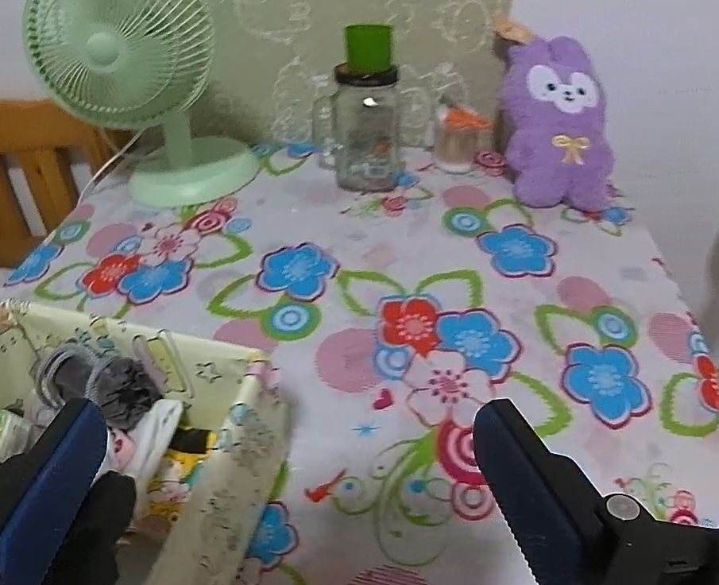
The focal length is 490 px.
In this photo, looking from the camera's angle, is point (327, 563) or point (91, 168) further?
point (91, 168)

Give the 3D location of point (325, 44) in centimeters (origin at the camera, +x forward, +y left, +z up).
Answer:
(58.2, 3.7, 32.2)

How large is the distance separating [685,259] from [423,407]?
0.680 m

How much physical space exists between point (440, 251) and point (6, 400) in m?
0.394

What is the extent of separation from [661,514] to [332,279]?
333mm

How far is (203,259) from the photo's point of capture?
18.12 inches

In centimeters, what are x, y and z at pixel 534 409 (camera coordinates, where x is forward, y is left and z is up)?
(32.8, -12.6, -8.3)

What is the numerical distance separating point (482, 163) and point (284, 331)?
0.376 meters

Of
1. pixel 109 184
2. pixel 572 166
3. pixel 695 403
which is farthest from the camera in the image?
pixel 109 184

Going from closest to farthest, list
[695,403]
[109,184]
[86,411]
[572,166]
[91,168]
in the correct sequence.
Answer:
[86,411] → [695,403] → [572,166] → [109,184] → [91,168]

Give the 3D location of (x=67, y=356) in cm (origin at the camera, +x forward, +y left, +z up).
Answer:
(23.1, 15.7, -3.7)

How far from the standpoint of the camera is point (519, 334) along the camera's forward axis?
385mm

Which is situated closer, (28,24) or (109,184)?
(28,24)

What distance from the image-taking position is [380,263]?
1.498 ft

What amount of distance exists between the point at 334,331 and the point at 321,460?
11.7 cm

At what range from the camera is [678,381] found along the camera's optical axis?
0.338 metres

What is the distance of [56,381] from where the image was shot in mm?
228

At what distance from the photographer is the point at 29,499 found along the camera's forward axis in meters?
0.066

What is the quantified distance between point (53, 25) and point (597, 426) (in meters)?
0.587

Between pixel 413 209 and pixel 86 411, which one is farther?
pixel 413 209

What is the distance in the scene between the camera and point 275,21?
564mm

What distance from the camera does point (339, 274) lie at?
44.2 centimetres

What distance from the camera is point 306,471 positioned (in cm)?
29.3
